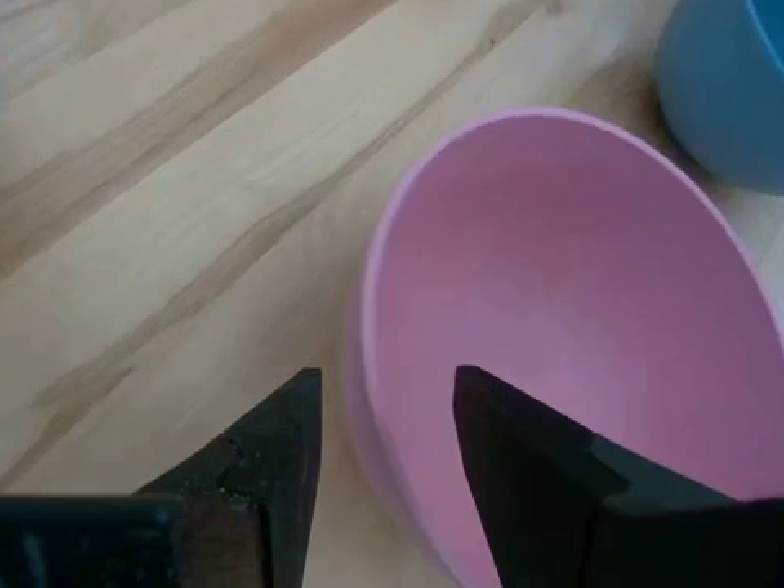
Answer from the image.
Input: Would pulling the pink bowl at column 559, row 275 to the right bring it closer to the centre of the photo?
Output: No
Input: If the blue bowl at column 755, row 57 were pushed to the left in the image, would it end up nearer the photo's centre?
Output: Yes
